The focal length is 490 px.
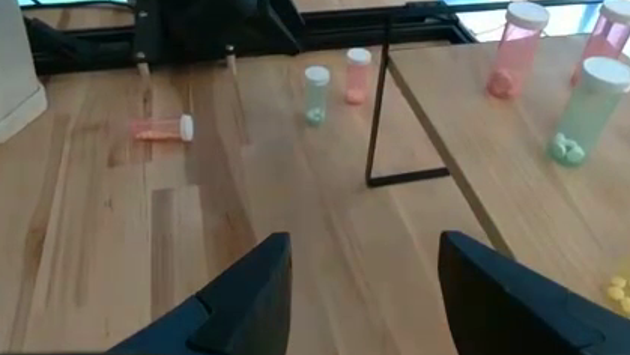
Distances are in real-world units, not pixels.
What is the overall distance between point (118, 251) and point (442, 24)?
1.722 feet

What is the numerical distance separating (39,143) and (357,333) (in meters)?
0.376

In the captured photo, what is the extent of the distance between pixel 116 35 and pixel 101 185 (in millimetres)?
261

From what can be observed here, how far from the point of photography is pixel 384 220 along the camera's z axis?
1.476ft

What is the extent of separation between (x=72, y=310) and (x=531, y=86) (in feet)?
1.252

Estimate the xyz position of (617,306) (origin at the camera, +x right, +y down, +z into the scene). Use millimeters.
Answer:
(142, 60, 225)

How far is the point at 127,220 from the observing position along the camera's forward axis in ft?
1.440

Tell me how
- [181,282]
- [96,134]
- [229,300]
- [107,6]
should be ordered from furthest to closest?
1. [107,6]
2. [96,134]
3. [181,282]
4. [229,300]

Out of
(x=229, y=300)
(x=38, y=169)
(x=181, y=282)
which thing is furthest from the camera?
(x=38, y=169)

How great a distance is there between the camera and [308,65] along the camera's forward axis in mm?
632

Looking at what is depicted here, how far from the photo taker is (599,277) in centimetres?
23.6

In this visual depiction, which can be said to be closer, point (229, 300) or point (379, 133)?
point (229, 300)

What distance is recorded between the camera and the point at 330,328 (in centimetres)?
37.2

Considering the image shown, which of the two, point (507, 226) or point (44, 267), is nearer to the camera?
point (507, 226)

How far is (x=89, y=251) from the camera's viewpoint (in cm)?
41.3

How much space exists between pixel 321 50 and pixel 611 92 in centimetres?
45.0

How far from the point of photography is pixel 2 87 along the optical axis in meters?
0.478

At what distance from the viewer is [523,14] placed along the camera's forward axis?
0.987 feet

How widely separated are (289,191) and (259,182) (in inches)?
1.26

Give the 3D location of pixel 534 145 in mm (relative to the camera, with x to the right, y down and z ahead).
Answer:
(139, -21, 305)

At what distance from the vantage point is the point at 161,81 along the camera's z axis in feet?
1.945

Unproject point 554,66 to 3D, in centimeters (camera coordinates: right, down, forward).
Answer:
(18.5, -8.6, 37.0)
